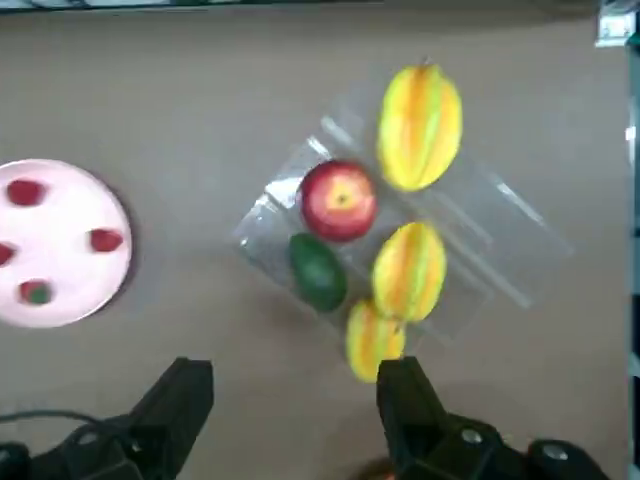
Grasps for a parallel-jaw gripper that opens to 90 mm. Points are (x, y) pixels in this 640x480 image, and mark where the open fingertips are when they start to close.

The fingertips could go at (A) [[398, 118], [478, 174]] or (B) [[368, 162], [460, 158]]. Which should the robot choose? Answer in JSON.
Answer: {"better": "B", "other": "finger_hits_object"}

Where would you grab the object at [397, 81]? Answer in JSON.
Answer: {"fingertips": [[364, 127], [464, 134]]}

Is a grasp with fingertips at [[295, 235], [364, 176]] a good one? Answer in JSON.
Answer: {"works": false, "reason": "blocked"}

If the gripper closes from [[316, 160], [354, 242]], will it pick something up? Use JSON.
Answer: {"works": true}

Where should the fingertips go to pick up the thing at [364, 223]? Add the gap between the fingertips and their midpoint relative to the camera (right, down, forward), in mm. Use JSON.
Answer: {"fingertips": [[331, 155], [337, 246]], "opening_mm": 90, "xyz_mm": [11, -42, 384]}

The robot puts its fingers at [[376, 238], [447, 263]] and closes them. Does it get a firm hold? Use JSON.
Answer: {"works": true}

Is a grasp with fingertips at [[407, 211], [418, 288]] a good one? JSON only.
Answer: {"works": false, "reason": "finger_hits_object"}

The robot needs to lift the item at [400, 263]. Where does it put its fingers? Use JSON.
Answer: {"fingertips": [[366, 289], [446, 264]]}

